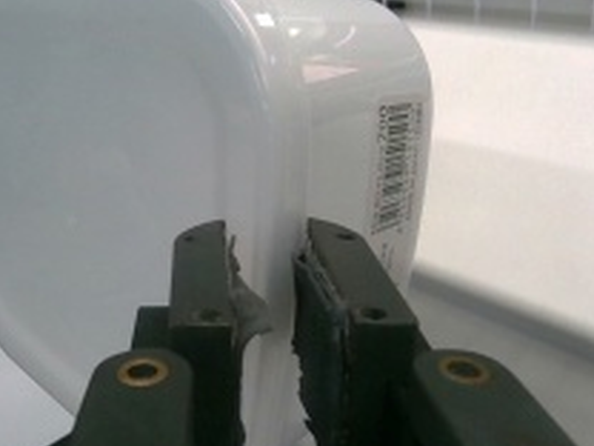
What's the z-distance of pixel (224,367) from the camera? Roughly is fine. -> 8cm
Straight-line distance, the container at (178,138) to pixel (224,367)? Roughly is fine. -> 6cm
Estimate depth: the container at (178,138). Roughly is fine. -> 13cm
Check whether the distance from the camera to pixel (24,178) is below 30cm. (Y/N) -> Y
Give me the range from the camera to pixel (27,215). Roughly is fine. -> 18cm
